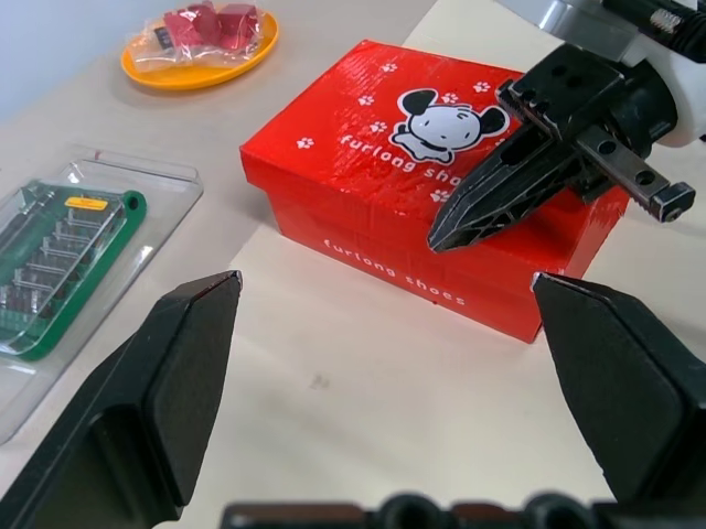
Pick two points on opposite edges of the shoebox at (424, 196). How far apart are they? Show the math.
Physical size: about 16.4 cm
Endpoints: (387, 281), (483, 65)
Size in the image = sqrt((483 - 387)^2 + (281 - 65)^2) = 236 px
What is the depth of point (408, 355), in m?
0.259
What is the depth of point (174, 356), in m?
0.067
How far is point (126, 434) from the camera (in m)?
0.060
